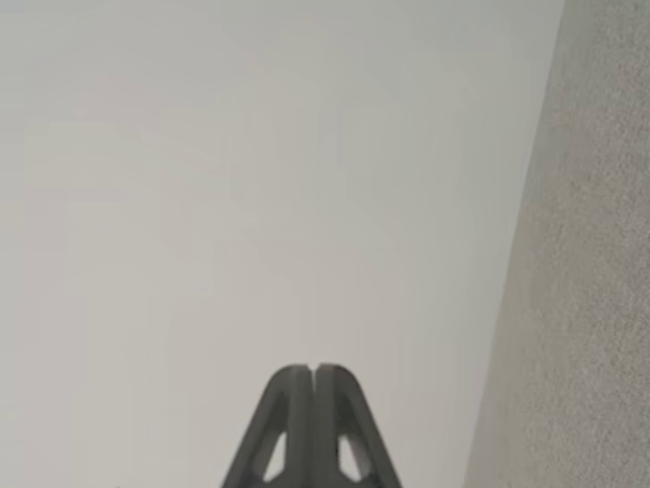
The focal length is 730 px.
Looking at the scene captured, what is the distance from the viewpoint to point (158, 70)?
1.929 feet

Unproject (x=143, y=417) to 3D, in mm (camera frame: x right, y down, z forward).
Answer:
(-171, 163, 664)

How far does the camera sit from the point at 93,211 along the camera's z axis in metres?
0.611

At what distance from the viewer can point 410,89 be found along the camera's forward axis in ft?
2.009

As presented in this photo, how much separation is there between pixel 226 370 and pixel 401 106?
28.5cm

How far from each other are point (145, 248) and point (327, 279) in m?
0.166

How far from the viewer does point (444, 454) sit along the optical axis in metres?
0.738

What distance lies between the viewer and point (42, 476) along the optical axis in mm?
648

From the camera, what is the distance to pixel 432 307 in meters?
0.687

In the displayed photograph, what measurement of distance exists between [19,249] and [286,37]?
0.275 meters

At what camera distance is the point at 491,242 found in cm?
66.7

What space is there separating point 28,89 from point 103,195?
0.098 meters

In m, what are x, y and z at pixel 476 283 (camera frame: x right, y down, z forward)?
(0.141, 0.037, 0.681)

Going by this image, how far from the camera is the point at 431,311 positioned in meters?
0.688

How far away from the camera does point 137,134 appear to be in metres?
0.602

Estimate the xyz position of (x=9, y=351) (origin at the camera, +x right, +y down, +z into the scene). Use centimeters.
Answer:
(-27.1, 9.2, 60.7)
